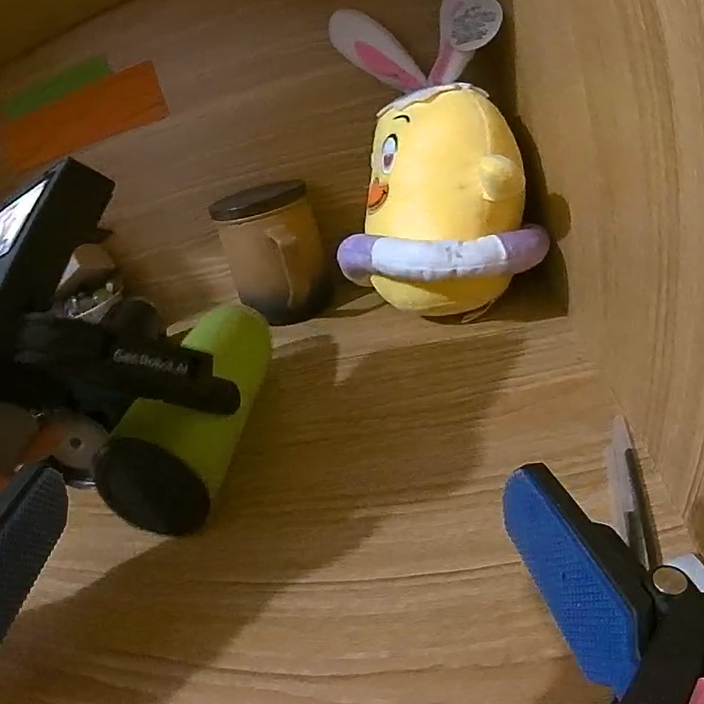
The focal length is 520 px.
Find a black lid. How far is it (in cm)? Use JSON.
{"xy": [261, 198], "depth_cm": 43.7}
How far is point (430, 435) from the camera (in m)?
0.29
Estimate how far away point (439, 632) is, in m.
0.17
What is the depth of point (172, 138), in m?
0.51
